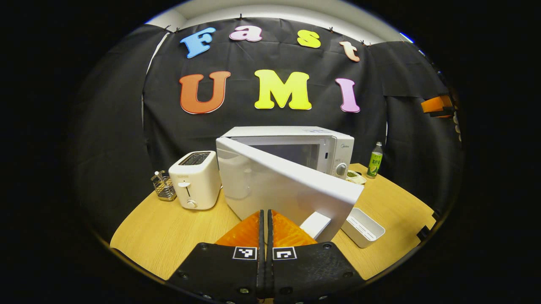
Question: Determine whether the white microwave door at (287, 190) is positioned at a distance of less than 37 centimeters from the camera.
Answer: Yes

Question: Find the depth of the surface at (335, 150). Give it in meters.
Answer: ~0.380 meters

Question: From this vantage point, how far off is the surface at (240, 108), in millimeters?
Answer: ~728 millimeters

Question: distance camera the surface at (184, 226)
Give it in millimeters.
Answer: ~280 millimeters

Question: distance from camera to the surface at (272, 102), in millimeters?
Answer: ~765 millimeters

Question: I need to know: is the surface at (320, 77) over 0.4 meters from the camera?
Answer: Yes

